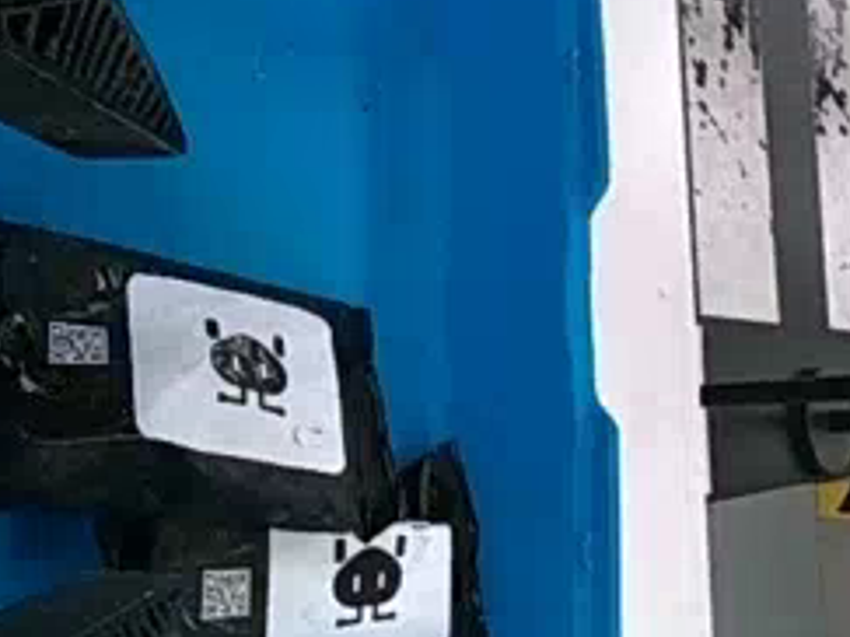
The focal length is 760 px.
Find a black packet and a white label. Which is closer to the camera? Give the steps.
Black packet: at (117, 379), depth ≈ 19.2 cm
White label: at (232, 351), depth ≈ 21.4 cm
Comparison: 19.2 < 21.4
Closer: black packet
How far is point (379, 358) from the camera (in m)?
0.297
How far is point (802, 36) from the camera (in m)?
2.342
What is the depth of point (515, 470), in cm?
28.9
